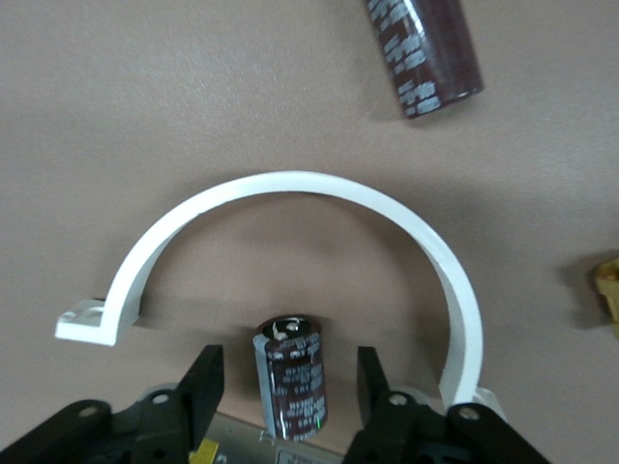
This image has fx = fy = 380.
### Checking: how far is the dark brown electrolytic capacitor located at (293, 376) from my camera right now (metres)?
0.153m

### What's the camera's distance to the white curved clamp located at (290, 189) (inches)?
5.6in

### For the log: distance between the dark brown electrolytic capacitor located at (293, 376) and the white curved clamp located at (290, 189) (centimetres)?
7.6cm

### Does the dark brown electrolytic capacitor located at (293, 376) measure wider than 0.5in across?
yes

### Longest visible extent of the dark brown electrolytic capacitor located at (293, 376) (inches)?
2.1in

